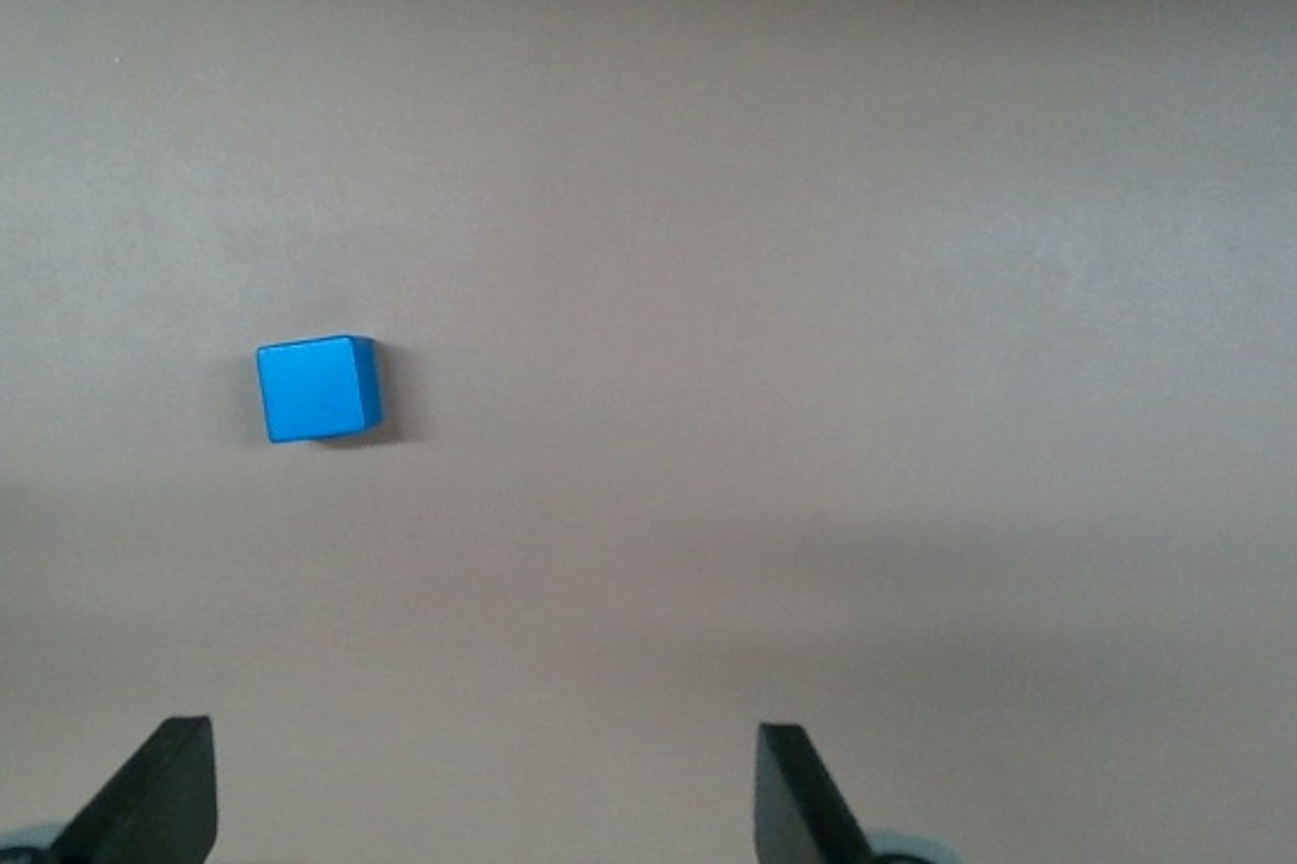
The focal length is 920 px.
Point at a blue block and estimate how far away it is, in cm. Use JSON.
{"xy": [320, 384], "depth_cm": 45.6}
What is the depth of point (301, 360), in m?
0.46
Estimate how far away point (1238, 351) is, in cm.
49.8
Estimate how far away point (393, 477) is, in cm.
50.8
